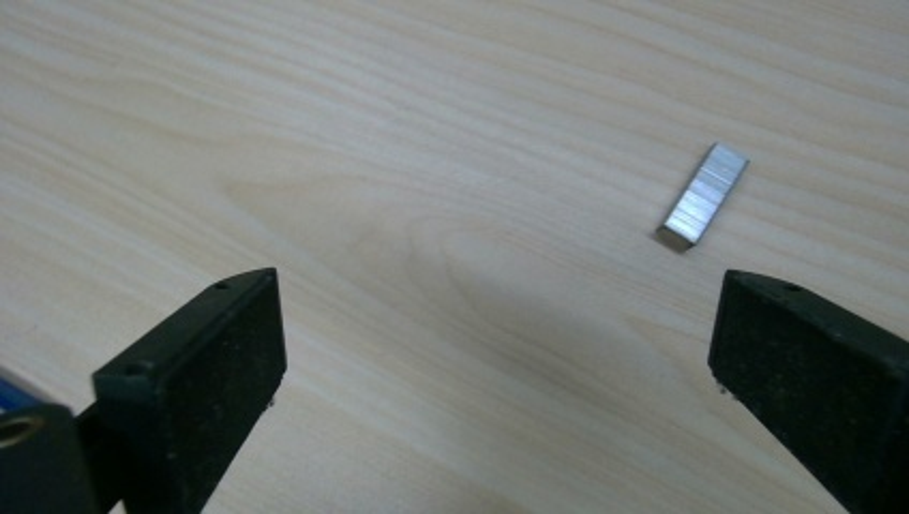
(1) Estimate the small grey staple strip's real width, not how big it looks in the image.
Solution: 1.2 centimeters.
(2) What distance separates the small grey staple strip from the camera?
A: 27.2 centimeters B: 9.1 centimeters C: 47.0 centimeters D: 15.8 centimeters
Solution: D
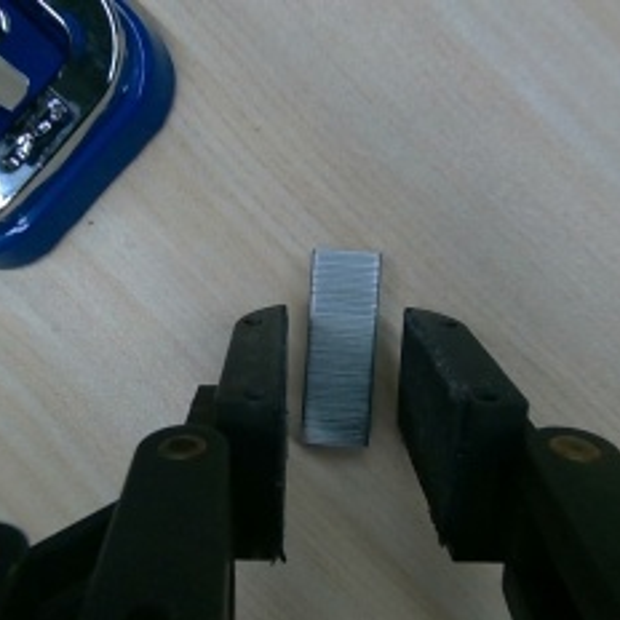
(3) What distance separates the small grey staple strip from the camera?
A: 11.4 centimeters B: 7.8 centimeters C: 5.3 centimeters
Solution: A
